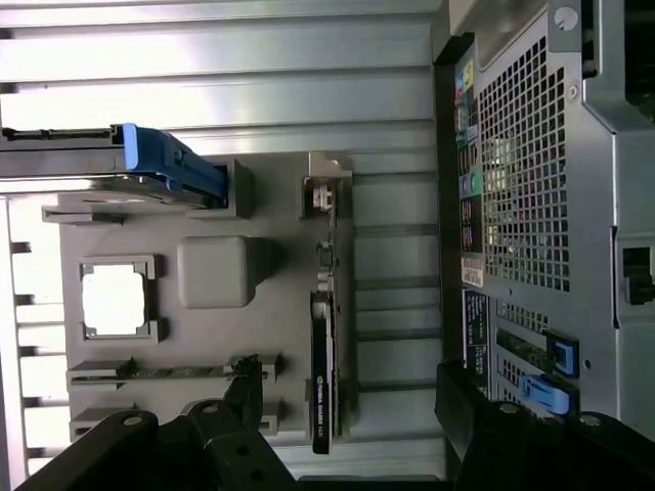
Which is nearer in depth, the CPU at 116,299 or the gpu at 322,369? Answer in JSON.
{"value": "gpu"}
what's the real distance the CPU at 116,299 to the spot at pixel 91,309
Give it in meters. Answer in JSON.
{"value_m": 0.019}
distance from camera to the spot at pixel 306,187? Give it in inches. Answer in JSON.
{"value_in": 10.3}
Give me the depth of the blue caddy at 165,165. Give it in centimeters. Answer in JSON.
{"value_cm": 15.6}
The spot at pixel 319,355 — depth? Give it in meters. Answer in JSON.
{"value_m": 0.228}
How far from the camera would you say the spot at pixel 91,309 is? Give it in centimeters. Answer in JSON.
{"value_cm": 28.4}
